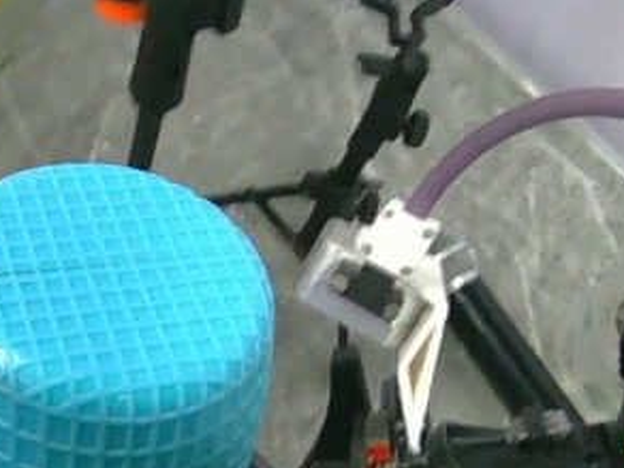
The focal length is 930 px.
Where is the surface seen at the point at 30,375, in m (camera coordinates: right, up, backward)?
(-0.025, -0.013, -0.080)

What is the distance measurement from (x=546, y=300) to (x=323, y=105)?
225 millimetres

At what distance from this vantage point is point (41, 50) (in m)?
0.710

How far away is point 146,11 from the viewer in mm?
347

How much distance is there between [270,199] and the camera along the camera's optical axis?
0.670 meters

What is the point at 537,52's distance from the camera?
88.9cm

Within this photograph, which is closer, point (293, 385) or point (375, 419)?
point (375, 419)

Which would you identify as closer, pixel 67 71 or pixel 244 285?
pixel 244 285

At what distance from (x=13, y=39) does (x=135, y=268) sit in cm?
60.8

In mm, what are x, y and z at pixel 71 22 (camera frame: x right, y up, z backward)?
(-192, 169, -735)

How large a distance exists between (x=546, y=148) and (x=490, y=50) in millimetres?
106

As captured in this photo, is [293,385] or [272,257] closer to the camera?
[293,385]

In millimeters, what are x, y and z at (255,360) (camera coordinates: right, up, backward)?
(-6, -12, -91)

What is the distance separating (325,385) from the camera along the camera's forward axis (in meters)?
0.625

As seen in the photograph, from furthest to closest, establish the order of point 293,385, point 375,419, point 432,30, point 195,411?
1. point 432,30
2. point 293,385
3. point 375,419
4. point 195,411

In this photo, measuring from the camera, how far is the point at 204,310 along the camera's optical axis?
0.298 feet

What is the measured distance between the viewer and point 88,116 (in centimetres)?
68.9

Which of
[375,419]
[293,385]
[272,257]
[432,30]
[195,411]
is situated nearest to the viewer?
[195,411]

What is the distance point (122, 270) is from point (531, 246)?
0.681 m

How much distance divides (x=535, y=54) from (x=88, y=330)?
0.851 meters

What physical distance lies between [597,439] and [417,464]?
6.4 centimetres

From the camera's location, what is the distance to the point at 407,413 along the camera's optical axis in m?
0.309

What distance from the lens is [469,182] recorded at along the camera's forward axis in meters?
0.766
